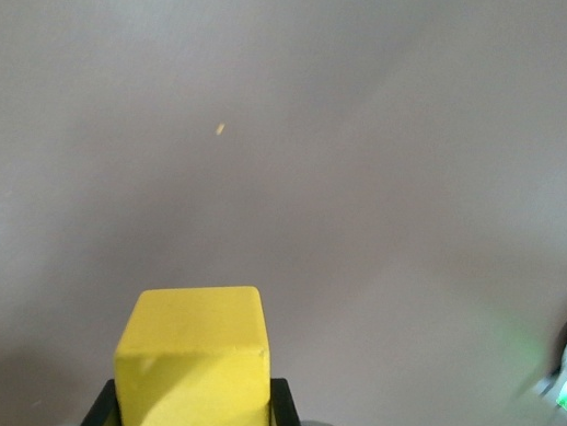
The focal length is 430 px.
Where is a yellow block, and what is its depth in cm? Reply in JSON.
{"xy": [192, 353], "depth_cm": 12.7}
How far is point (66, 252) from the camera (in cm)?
34.7
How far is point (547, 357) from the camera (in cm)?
49.4
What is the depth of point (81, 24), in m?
0.285
